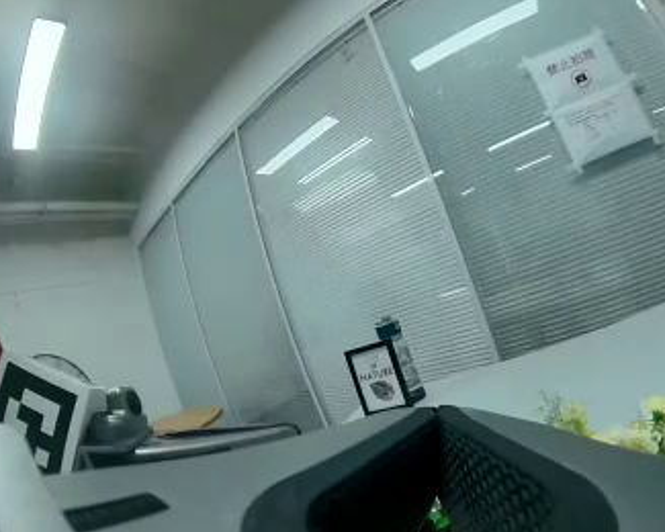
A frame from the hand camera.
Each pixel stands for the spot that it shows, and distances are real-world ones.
Between point (x=307, y=256) and point (x=260, y=156), the distance is 2.4 ft.
Measured in 3D, the distance from point (x=561, y=387) to point (x=395, y=244) is 3.1 ft.
The vector from point (x=418, y=50) to point (x=426, y=277) has a length of 3.4 ft.
Given point (x=561, y=387) and point (x=307, y=256), the farther one from the lens is point (x=307, y=256).
